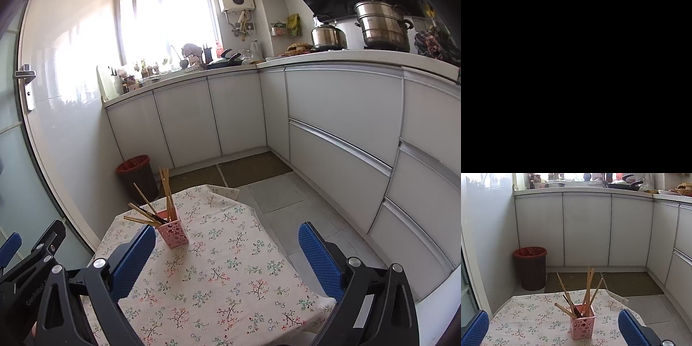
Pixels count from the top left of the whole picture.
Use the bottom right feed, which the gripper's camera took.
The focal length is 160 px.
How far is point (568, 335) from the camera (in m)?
0.527
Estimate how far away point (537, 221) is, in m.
1.308
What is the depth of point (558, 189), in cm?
117.3
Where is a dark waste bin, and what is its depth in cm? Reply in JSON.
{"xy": [530, 267], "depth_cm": 117.9}
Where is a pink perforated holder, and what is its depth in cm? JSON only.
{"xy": [582, 327], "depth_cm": 48.4}
